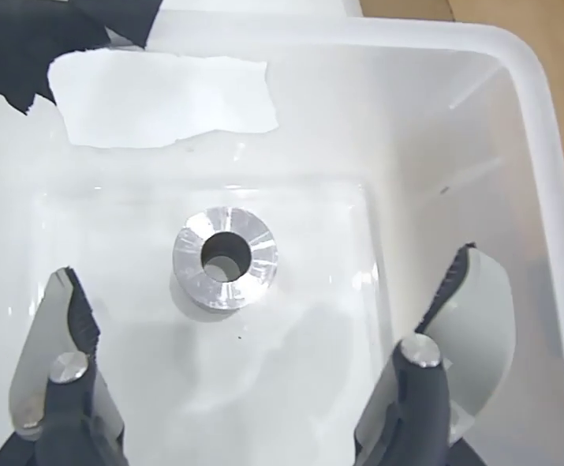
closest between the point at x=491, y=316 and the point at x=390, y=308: point at x=491, y=316
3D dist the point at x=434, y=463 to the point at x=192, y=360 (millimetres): 128
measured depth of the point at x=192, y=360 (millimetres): 173
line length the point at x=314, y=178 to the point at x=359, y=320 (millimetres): 77
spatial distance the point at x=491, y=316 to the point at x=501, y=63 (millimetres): 81
